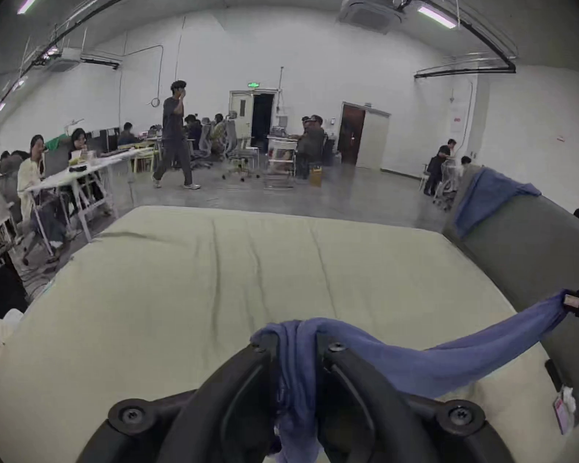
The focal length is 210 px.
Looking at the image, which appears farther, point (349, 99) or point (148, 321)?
point (349, 99)

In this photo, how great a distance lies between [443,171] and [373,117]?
125.46 inches

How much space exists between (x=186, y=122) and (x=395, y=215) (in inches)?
175.40

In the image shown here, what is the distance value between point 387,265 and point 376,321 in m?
0.320

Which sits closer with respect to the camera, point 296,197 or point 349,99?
point 296,197

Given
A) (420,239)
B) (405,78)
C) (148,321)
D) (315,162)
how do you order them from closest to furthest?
(148,321)
(420,239)
(315,162)
(405,78)

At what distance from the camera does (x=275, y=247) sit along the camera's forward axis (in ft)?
2.621

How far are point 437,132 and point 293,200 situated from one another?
696.2cm

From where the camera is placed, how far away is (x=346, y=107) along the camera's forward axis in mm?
5742

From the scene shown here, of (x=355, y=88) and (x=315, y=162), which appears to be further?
(x=355, y=88)

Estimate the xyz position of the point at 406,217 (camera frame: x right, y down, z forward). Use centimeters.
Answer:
(181.2, -23.3, 289.4)

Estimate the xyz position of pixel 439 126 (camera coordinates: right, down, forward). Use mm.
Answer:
(5488, -3957, 5761)

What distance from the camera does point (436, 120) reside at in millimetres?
5664

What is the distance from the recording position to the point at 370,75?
5136 millimetres

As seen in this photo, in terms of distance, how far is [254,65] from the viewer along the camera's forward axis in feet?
16.559

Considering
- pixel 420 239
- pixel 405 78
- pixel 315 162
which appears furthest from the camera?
pixel 405 78

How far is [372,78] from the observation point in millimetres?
5178

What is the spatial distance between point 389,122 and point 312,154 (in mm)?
4187

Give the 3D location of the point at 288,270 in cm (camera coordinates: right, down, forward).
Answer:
(-0.4, 13.1, 68.2)

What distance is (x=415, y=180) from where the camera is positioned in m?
6.488

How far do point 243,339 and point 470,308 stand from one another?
80.1cm

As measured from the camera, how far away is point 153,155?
3.874 meters

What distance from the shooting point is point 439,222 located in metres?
2.960
